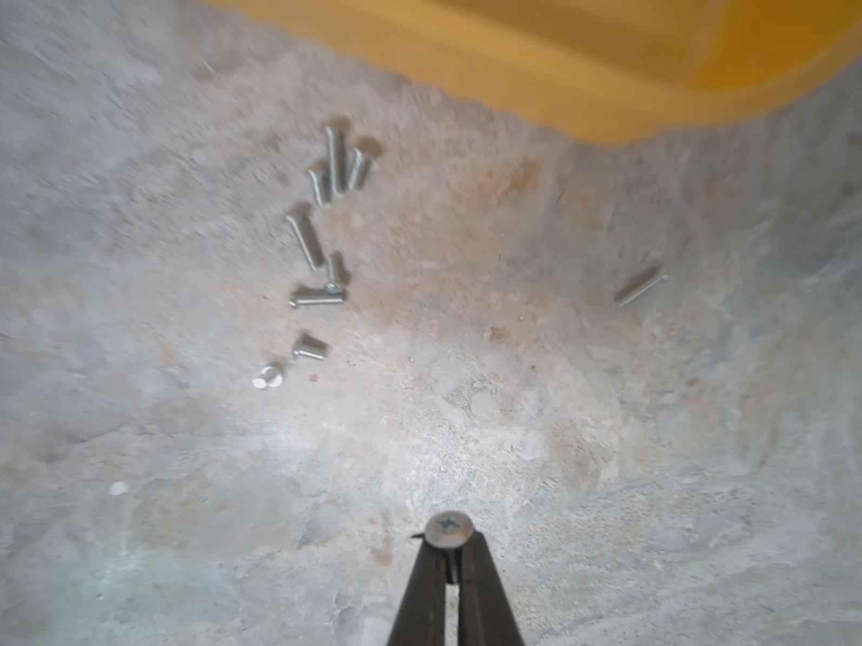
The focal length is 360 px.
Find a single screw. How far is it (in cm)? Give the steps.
Location: (448, 528)
Edges: (425, 538), (472, 522)
Apparent size = sqrt((472 - 425)^2 + (538 - 522)^2) = 50 px
Real size: about 1.3 cm
Depth = focal length * real size / apparent size = 360 * 1.3 / 50 = 9.4 cm
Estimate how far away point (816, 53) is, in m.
0.09
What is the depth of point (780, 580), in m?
0.19
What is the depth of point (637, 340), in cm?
16.5
